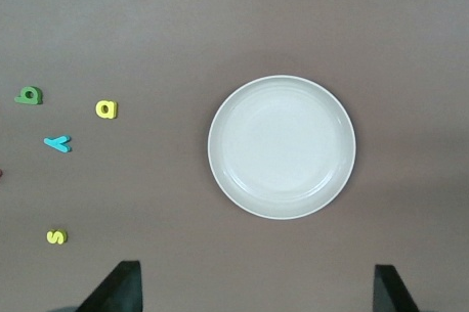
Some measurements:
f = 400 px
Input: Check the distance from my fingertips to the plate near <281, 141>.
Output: 39.0 cm in a straight line.
